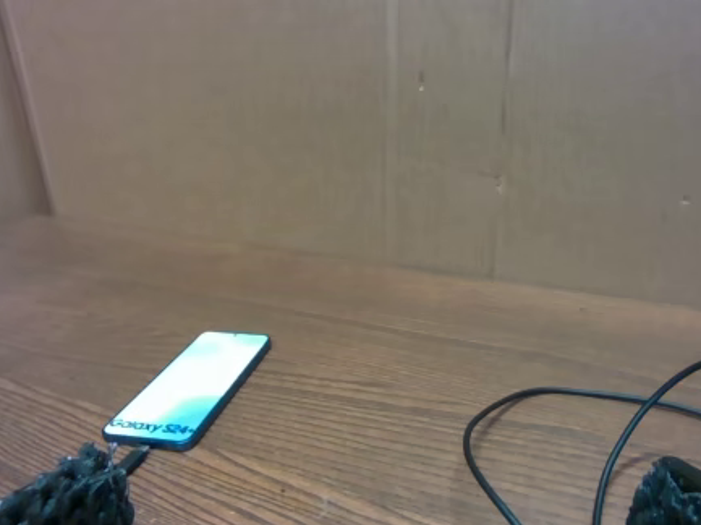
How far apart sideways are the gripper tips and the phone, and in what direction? Left by 6.9 inches.
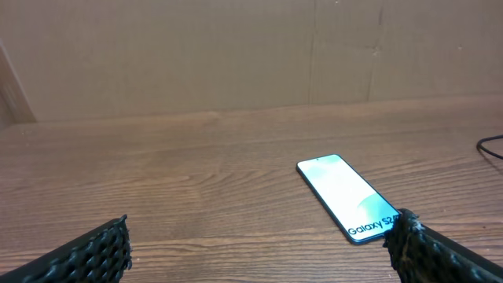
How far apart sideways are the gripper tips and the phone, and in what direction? Right by 5.3 inches.
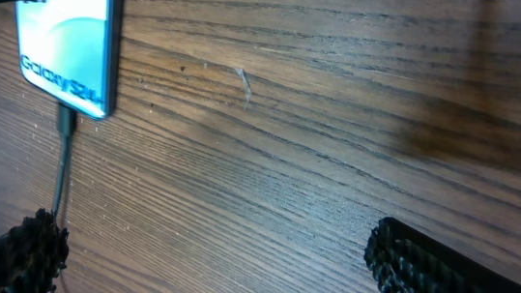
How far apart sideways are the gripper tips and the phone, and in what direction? Left by 3.2 inches.
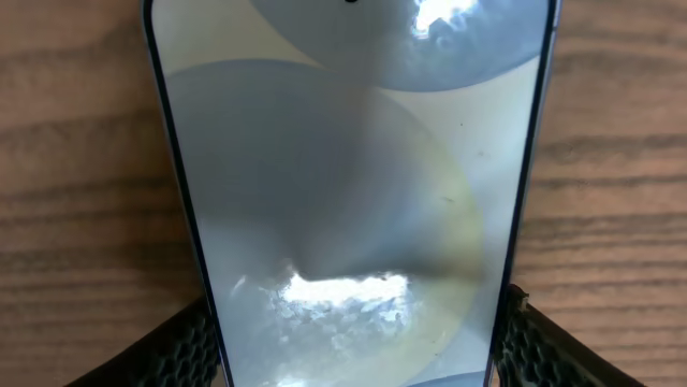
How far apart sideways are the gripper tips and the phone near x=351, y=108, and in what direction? Right by 0.1 inches.
